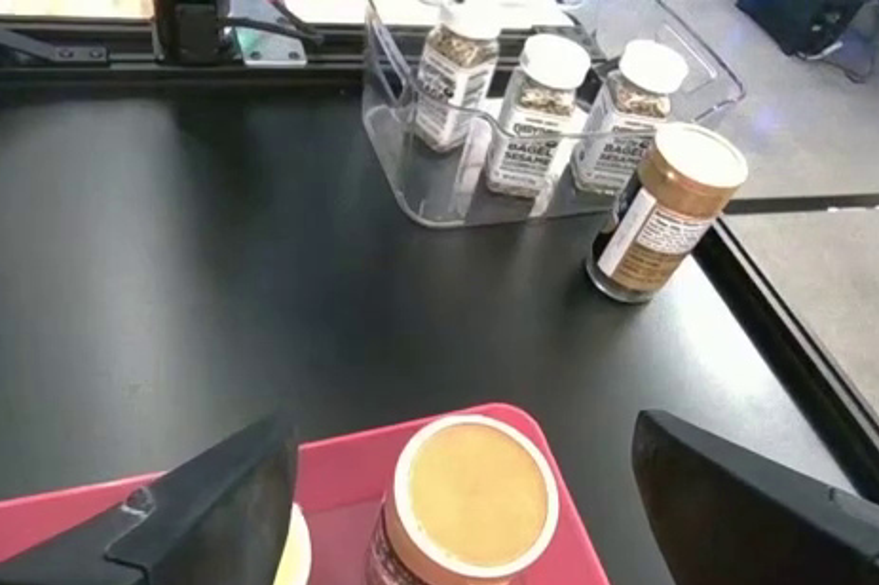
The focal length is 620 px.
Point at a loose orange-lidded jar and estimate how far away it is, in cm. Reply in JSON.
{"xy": [665, 209], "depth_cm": 37.3}
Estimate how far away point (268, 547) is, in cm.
8.9
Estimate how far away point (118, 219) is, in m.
0.399
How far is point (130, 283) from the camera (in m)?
0.371
